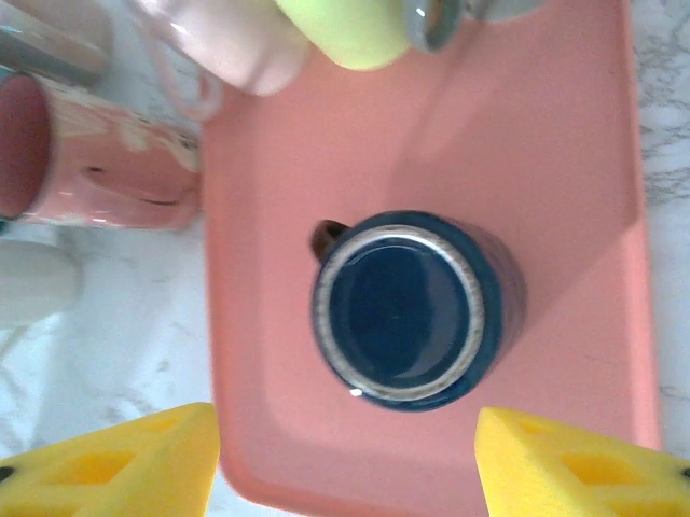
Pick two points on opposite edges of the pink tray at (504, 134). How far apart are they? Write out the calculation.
Real size: about 26.9 cm
Edges: (209, 278), (646, 249)
Apparent size = sqrt((646 - 209)^2 + (278 - 249)^2) = 438 px
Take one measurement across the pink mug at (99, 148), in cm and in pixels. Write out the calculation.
Real size: about 7.7 cm
Edges: (95, 225), (102, 100)
Apparent size = sqrt((102 - 95)^2 + (225 - 100)^2) = 125 px
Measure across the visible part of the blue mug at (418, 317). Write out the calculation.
Real size: about 7.9 cm
Edges: (417, 211), (420, 410)
Apparent size = sqrt((420 - 417)^2 + (410 - 211)^2) = 199 px
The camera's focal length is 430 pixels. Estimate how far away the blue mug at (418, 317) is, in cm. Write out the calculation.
Distance from the camera = focal length * real size / apparent size = 430 * 7.9 / 199 = 17.1 cm
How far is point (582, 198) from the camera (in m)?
0.213
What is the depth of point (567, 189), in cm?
21.6
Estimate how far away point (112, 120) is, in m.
0.257
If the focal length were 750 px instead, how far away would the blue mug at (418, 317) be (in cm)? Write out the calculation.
Distance from the camera = focal length * real size / apparent size = 750 * 7.9 / 199 = 29.8 cm
